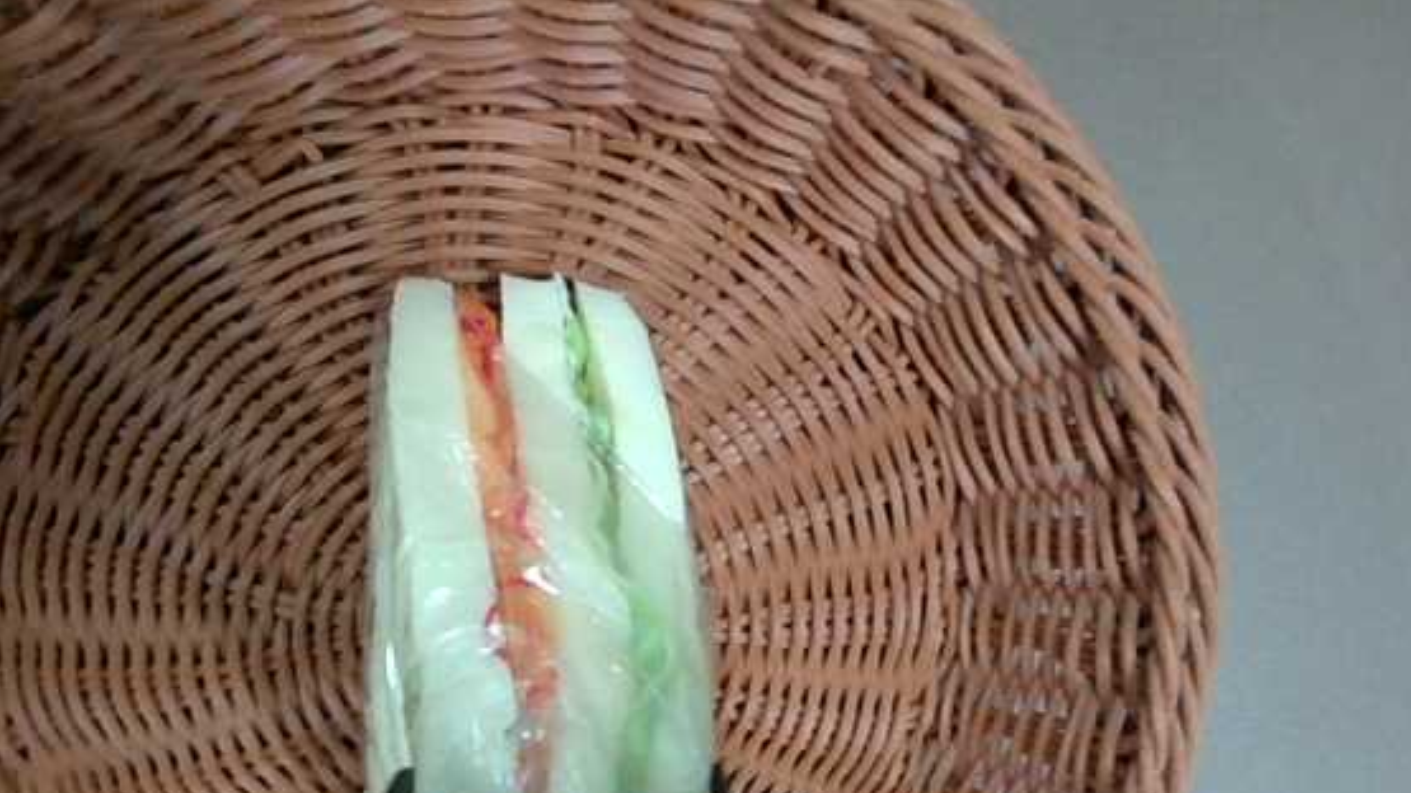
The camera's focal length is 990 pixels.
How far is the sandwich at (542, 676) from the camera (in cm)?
14.6
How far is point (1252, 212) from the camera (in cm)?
23.5
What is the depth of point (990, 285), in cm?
19.4
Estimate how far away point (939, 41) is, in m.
0.166
